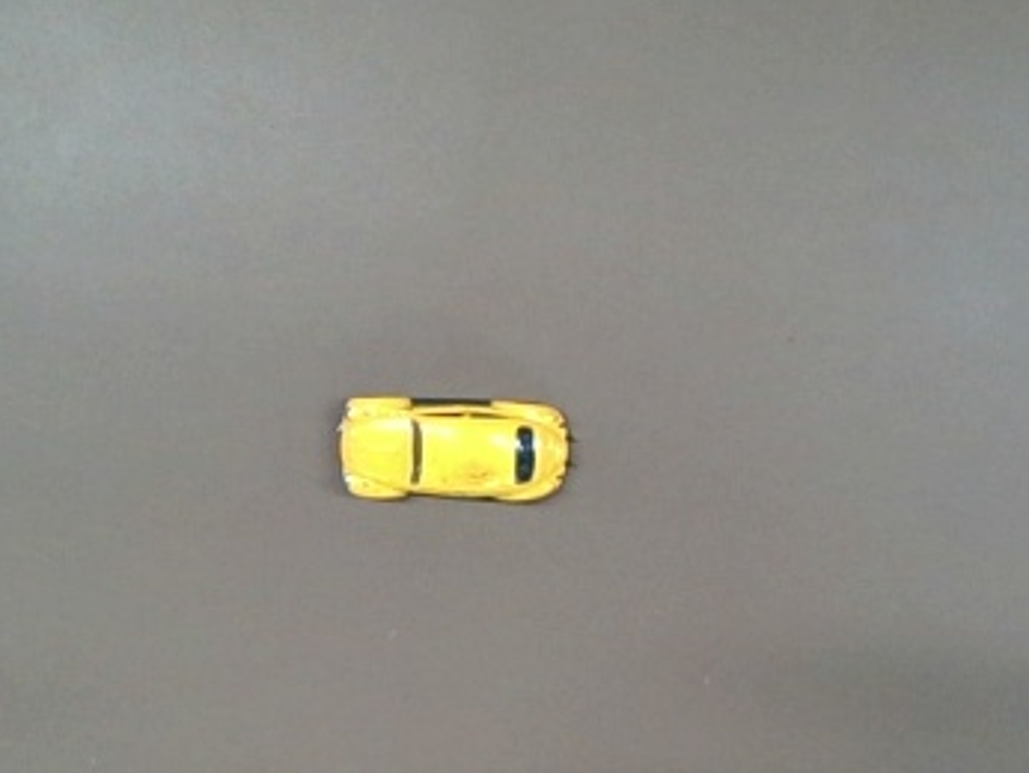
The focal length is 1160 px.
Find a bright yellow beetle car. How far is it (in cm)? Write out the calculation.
Position in the image: (477, 450)
Edges: (340, 446), (569, 451)
Size in the image = √((569 - 340)² + (451 - 446)²) = 229 px
True size ≈ 10.6 cm
Depth = focal length · true size / size in the image = 1160 · 10.6 / 229 = 53.7 cm
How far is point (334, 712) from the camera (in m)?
0.584
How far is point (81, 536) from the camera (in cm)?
57.0
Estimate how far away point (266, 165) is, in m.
0.536
